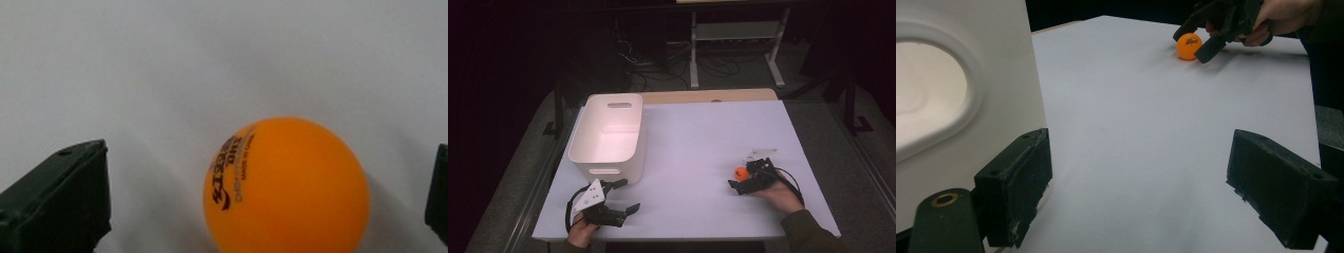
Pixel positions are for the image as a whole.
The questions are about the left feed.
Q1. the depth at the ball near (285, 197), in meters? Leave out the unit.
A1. 0.072

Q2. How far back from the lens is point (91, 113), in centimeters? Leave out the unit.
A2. 12.1

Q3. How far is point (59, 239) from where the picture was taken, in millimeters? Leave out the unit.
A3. 66

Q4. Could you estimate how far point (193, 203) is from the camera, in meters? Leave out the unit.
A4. 0.108

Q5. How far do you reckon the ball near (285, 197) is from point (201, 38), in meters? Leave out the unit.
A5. 0.080

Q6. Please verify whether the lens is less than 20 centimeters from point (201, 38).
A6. Yes

